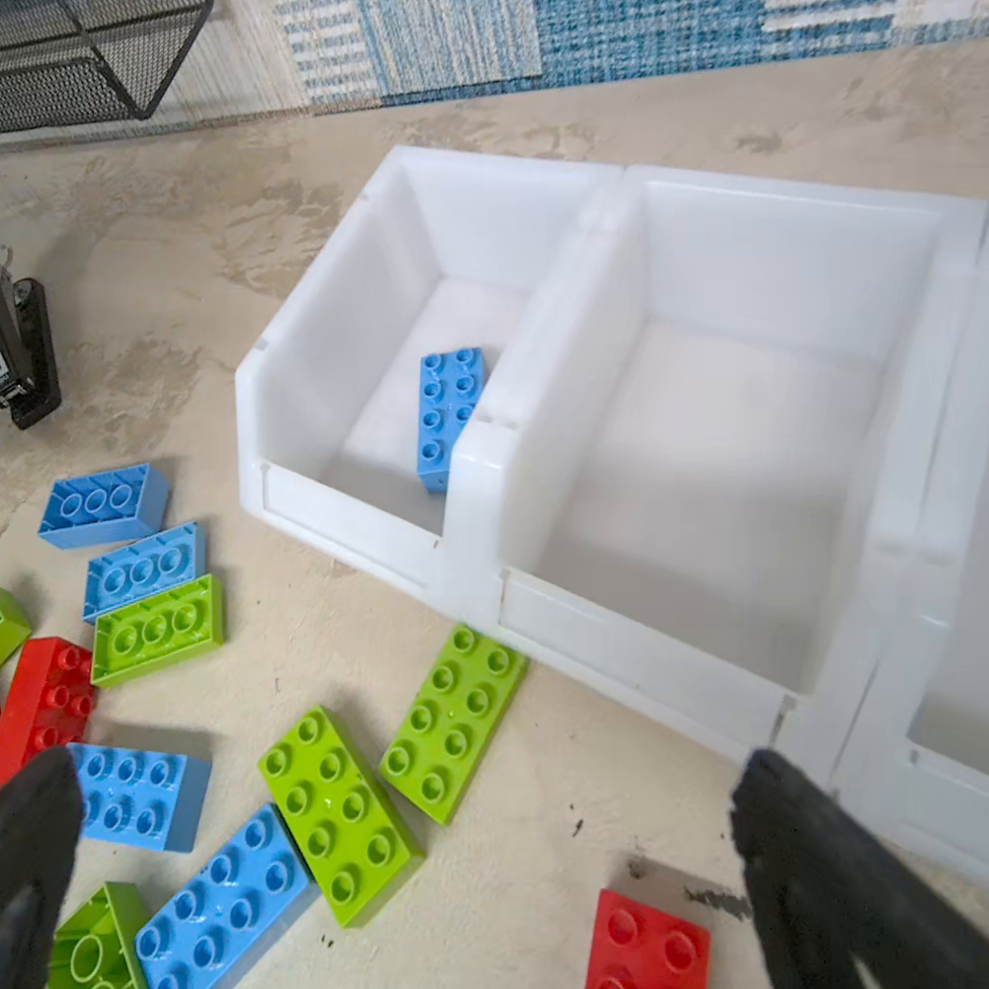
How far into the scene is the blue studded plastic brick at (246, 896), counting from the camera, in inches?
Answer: It's about 9.3 inches away.
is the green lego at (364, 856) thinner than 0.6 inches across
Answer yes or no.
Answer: no
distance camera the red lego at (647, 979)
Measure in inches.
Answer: Around 7.5 inches.
